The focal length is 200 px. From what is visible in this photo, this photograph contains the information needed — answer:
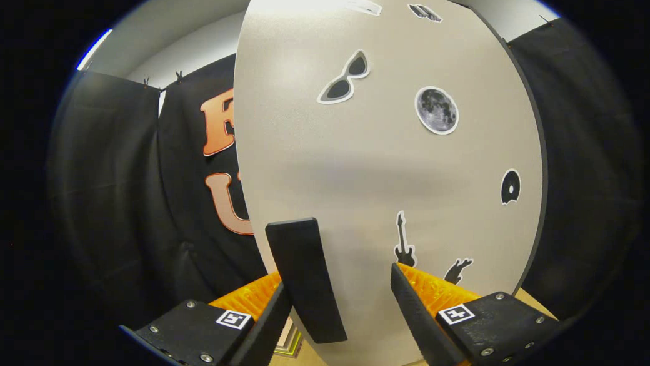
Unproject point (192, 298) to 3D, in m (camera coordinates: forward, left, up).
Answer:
(0.676, 0.660, -0.637)

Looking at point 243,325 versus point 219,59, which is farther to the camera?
point 219,59

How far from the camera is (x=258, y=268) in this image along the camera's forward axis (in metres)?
0.743

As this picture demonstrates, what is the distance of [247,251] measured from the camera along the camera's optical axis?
739 mm

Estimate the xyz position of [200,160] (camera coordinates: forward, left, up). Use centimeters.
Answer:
(73.6, 52.1, 10.6)

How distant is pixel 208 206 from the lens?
0.746 metres

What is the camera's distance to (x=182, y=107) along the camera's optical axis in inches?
29.51

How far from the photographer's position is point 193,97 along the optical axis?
2.434ft

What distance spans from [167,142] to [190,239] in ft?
1.703

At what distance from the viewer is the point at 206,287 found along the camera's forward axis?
2.409ft

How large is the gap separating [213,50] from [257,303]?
1.259m

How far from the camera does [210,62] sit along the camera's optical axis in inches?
29.48

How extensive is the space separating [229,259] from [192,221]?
0.252 meters

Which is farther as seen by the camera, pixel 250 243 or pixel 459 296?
pixel 250 243

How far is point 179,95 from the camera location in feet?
2.458

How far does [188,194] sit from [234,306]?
2.840 ft

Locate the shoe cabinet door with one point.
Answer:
(385, 162)
